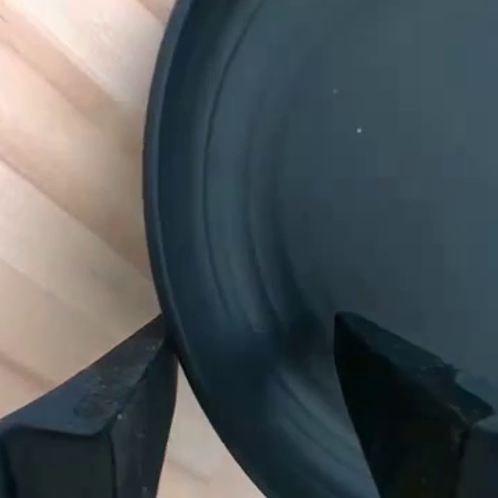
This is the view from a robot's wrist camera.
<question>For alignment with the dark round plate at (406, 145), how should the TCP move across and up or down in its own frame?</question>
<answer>right 4.2 centimeters; up 4.0 centimeters</answer>
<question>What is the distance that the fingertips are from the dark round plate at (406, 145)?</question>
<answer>roughly 6.6 centimeters</answer>
